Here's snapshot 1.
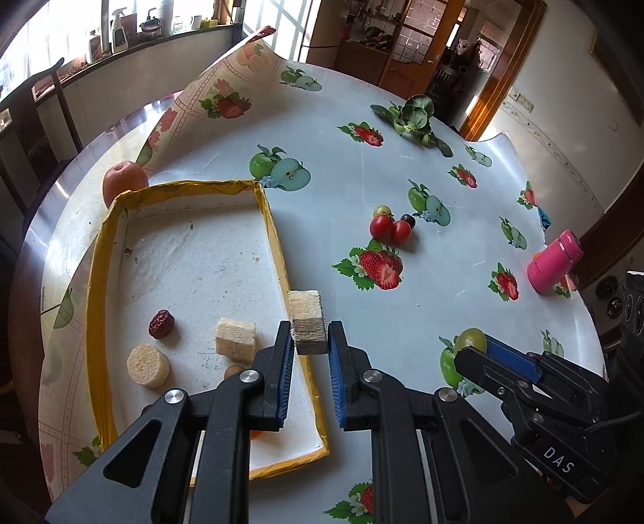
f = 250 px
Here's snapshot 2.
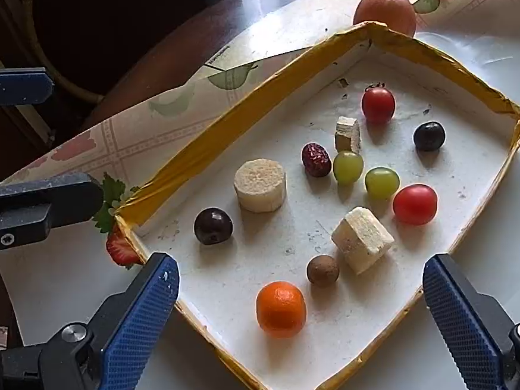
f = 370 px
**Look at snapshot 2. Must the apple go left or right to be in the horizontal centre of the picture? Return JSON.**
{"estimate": "left"}

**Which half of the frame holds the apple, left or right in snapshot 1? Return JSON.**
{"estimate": "left"}

